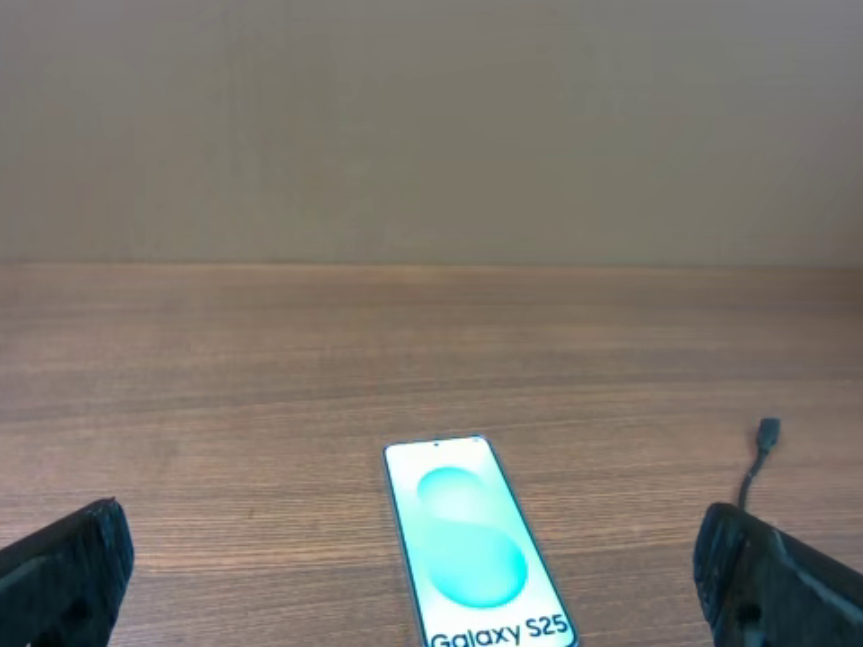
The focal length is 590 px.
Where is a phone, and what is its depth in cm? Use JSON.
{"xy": [486, 595], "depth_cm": 27.7}
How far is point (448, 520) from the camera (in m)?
0.32
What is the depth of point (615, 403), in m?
0.43
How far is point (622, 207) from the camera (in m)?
0.64
